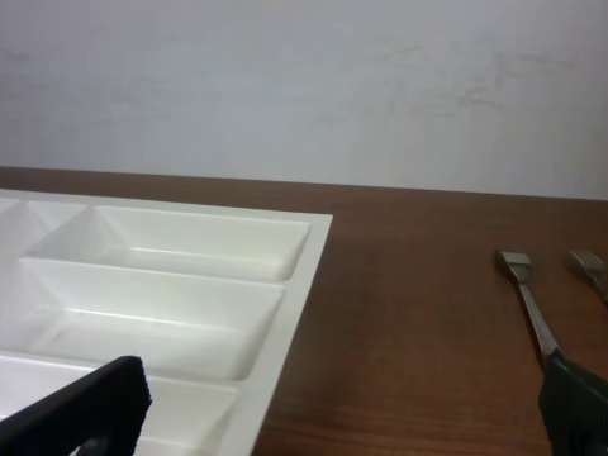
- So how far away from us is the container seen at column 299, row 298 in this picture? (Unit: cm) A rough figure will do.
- 31 cm
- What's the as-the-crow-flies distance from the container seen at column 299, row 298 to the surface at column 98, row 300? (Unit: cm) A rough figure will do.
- 19 cm
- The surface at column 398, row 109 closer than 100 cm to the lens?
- Yes
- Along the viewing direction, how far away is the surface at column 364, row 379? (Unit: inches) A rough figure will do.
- 12 in
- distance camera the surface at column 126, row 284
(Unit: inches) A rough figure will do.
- 14 in
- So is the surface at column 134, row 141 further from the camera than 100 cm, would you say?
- No
